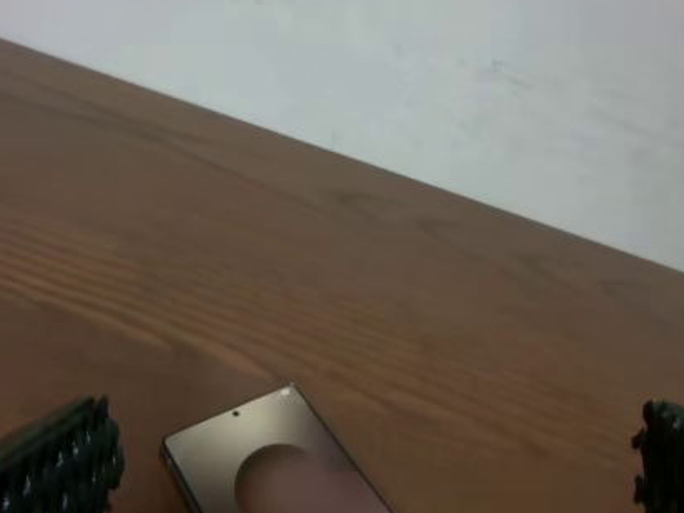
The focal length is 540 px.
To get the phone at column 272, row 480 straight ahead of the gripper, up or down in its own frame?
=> down
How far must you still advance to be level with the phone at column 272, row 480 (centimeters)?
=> approximately 10.8 cm
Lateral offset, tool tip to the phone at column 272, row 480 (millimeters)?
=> left by 55 mm
